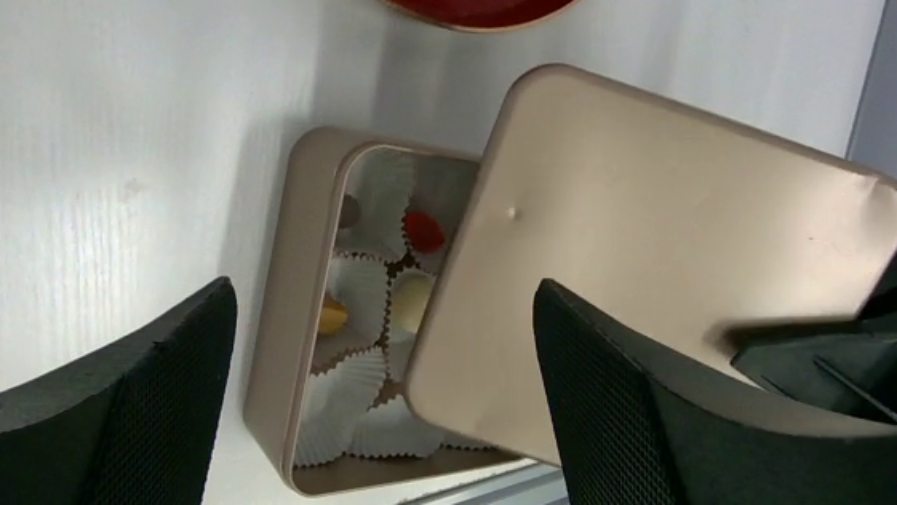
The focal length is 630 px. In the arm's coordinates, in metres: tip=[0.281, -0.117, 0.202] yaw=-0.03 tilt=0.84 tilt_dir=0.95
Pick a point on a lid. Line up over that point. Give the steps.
Lid: at (693, 222)
Where the gripper would land: (182, 186)
Offset right in the picture ≈ 0.173 m
Offset up in the picture ≈ -0.009 m
Picture right, in the arm's axes = (cos(yaw), sin(yaw)) = (cos(-0.03), sin(-0.03)) = (1.000, -0.030)
Picture up, in the arm's axes = (-sin(yaw), cos(yaw)) = (0.030, 1.000)
Move = offset right * picture right + offset up * picture up = 0.173 * (1.000, -0.030) + (-0.009) * (0.030, 1.000) = (0.173, -0.014) m
Target = tip + move = (0.281, -0.117) + (0.173, -0.014) = (0.454, -0.131) m
Length of the move = sqrt(0.173^2 + (-0.014)^2) = 0.174 m
Already lined up (within 0.02 m)? 0.174 >= 0.02, so no
